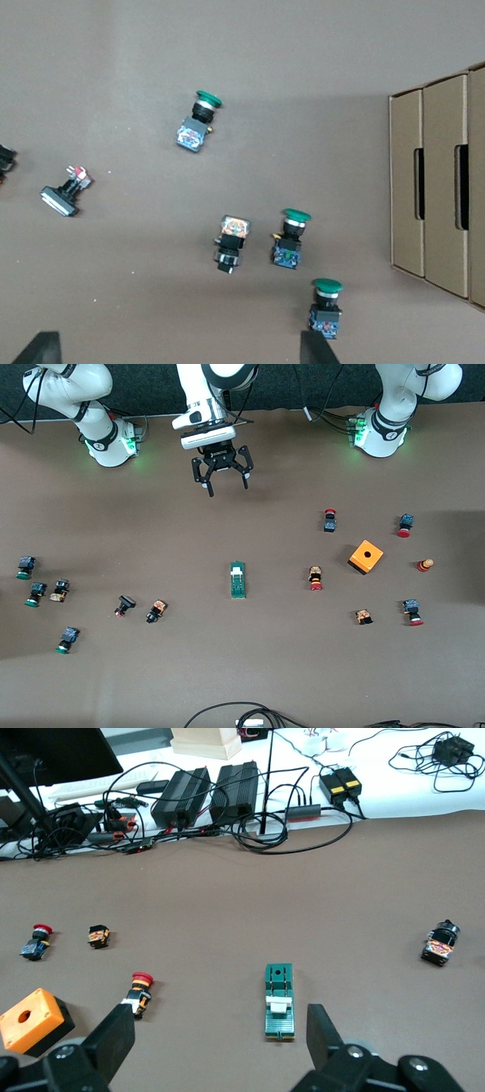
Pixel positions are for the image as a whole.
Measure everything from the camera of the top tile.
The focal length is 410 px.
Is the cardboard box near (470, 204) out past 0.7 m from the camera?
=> No.
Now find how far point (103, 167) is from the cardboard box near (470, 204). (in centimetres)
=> Roughly 44.3 cm in a straight line.
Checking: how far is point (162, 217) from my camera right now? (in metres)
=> Its depth is about 0.571 m.
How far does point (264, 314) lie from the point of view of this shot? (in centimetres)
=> Point (264, 314) sits about 59.1 cm away.
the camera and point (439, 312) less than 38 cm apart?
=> No.
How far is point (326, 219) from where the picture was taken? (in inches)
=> It's roughly 23.6 in from the lens.
